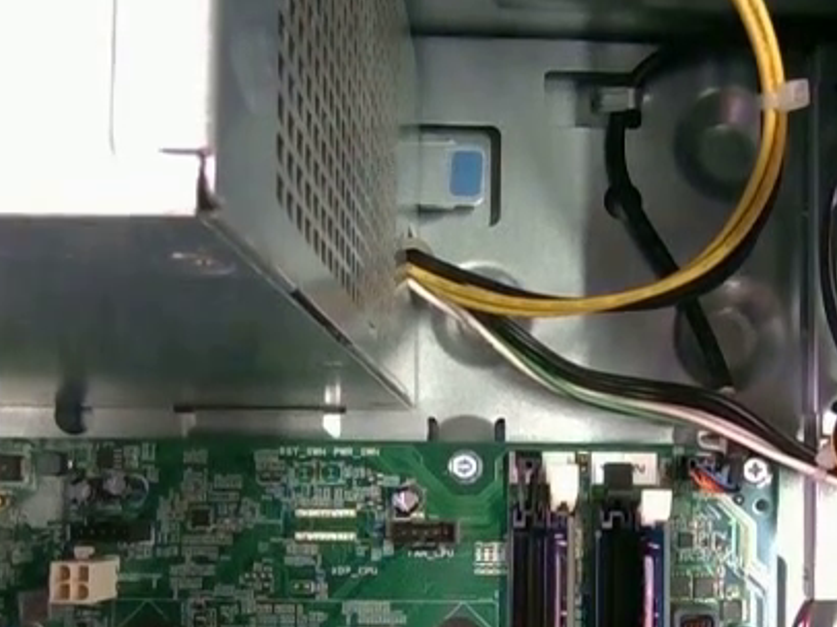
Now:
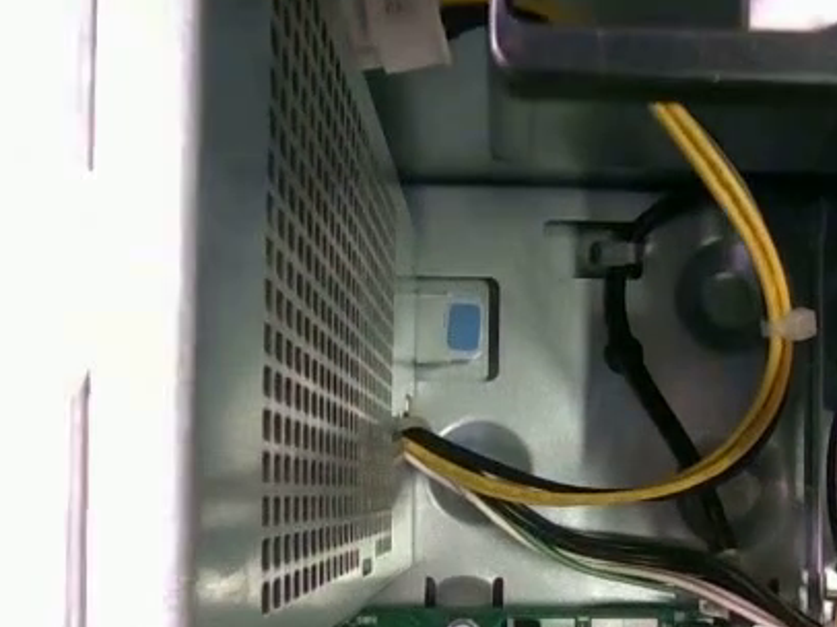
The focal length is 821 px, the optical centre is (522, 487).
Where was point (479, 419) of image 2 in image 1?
[481, 264]
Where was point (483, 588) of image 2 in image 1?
[485, 426]
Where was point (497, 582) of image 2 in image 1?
[499, 422]
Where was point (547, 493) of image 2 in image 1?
[546, 302]
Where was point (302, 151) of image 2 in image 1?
out of view
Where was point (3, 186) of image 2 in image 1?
out of view
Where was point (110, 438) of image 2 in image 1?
out of view
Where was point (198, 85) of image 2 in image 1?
out of view
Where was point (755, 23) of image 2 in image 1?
out of view
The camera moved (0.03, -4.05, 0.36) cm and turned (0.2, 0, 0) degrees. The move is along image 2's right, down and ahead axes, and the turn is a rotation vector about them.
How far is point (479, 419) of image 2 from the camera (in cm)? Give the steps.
Same point in image 1: (481, 264)
Lens distortion: small
Without the rotation = (481, 264) rotated by (-0.2, 0, 0) degrees = (481, 267)
Parallax in y = 267 − 419 = -152 px
Pixels from centre = 267 − 487 = -220 px
Depth = (focal length × move down − pixels from centre × move ahead) / parallax = (821 × (-4.05) − (-220) × 0.36) / (-152) = (-3325.05 − (-79.2)) / (-152) = -3245.85 / (-152) = 21.4 cm
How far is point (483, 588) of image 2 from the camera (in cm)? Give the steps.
Same point in image 1: (485, 426)
Lens distortion: small
Without the rotation = (485, 426) rotated by (-0.2, 0, 0) degrees = (485, 429)
Parallax in y = 429 − 588 = -159 px
Pixels from centre = 429 − 487 = -58 px
Depth = (focal length × move down − pixels from centre × move ahead) / parallax = (821 × (-4.05) − (-58) × 0.36) / (-159) = (-3325.05 − (-20.88)) / (-159) = -3304.17 / (-159) = 20.8 cm
